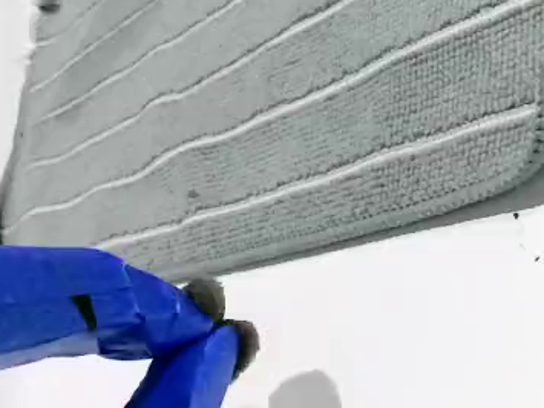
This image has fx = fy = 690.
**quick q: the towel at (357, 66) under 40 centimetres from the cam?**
Yes.

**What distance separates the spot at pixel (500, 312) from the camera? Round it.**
12 centimetres.

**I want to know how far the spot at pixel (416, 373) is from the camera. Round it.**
13 centimetres.

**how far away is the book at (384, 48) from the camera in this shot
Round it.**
I can't spot any book.

